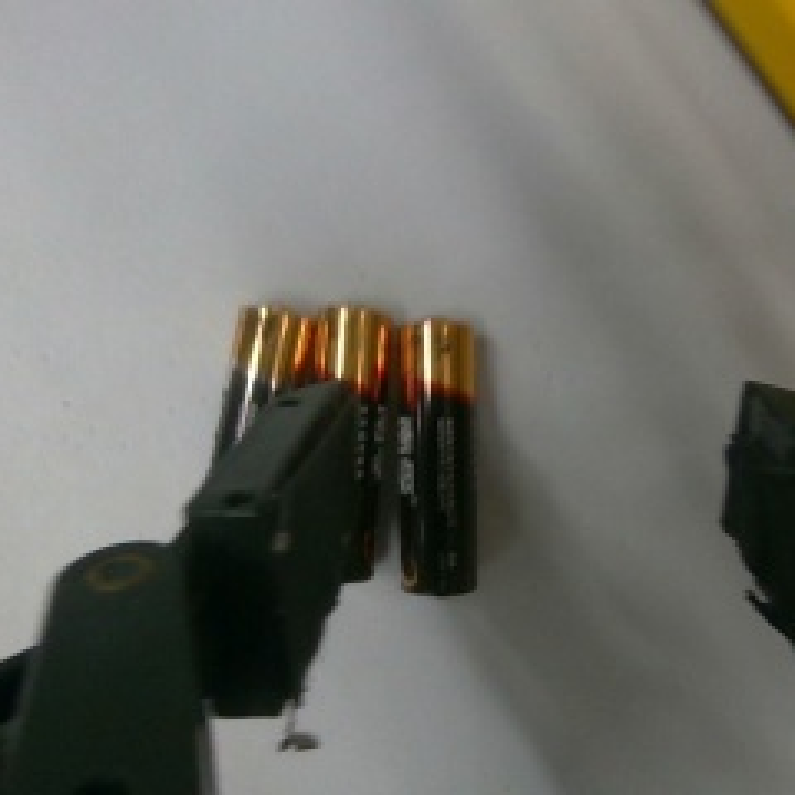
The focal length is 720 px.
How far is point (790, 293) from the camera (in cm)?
14.6
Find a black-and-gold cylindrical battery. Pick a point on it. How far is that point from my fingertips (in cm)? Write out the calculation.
Where the fingertips would meet: at (526, 438), depth ≈ 11.2 cm
Black-and-gold cylindrical battery: at (432, 339), depth ≈ 13.2 cm
Ahead = object depth − fingertip depth = 13.2 − 11.2 = 2.0 cm
Right of the fingertips ≈ -1.6 cm
Down from the fingertips ≈ -1.7 cm
Straight-line distance = √(ahead² + right² + down²) = √(2.0² + (-1.6)² + (-1.7)²) = 3.1 cm
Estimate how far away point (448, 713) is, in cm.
13.9
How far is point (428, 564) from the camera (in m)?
0.13
